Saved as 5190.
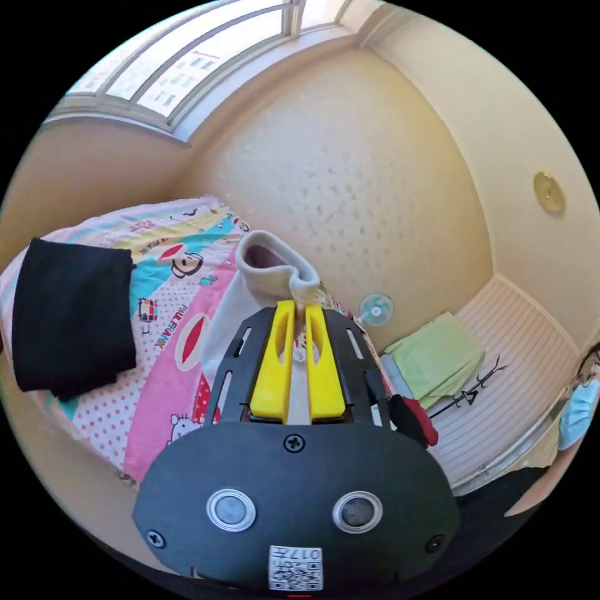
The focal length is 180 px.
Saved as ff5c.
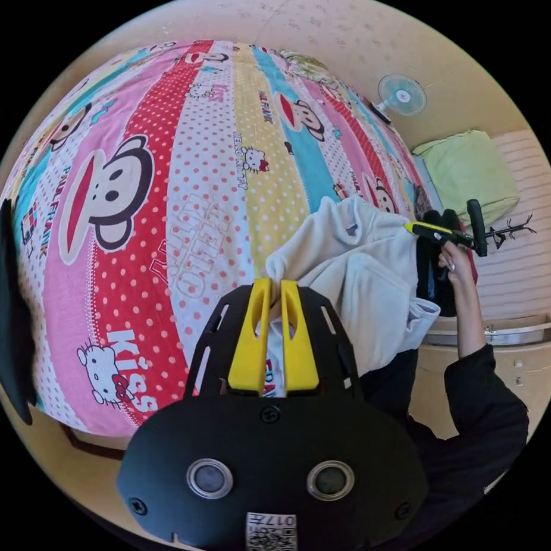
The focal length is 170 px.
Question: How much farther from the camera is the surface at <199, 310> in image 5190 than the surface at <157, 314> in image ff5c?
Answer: 0.5 meters

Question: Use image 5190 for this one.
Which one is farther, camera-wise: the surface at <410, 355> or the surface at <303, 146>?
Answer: The surface at <410, 355>

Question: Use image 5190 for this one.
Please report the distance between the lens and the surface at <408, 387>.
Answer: Roughly 2.3 meters

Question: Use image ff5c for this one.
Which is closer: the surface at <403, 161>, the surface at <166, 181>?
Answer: The surface at <166, 181>

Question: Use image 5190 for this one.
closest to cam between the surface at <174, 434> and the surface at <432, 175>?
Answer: The surface at <174, 434>

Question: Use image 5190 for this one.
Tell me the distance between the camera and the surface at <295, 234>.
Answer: Roughly 1.9 meters

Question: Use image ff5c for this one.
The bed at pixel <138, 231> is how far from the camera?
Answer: Roughly 0.2 meters

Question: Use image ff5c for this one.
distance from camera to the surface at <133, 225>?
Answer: Roughly 0.2 meters

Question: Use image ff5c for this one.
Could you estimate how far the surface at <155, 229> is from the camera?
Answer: Roughly 0.2 meters

